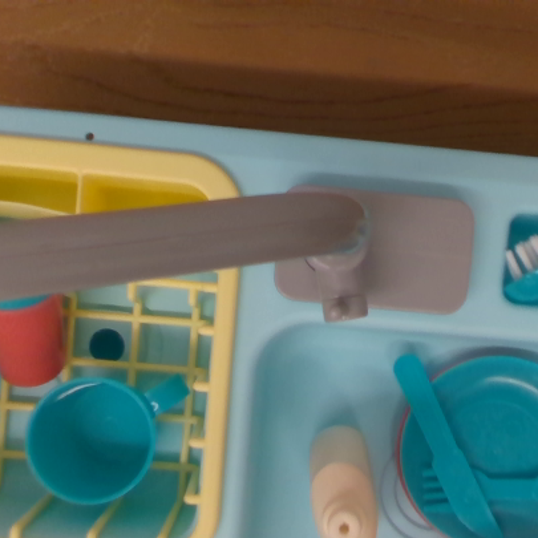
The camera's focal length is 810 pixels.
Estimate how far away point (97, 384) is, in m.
0.41
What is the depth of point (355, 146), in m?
0.36
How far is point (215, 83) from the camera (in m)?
0.46
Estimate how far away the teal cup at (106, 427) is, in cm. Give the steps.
Real size ≈ 6.0 cm
Opposite edges: (105, 379), (109, 500)
Size in pixels = √((109 − 105)² + (500 − 379)²) = 121 px
Depth = focal length × real size / size in pixels = 810 × 6.0 / 121 = 40.2 cm
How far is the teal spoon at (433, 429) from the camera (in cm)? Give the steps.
Real size ≈ 10.1 cm
Opposite edges: (400, 358), (484, 537)
Size in pixels = √((484 − 400)² + (537 − 358)²) = 198 px
Depth = focal length × real size / size in pixels = 810 × 10.1 / 198 = 41.3 cm
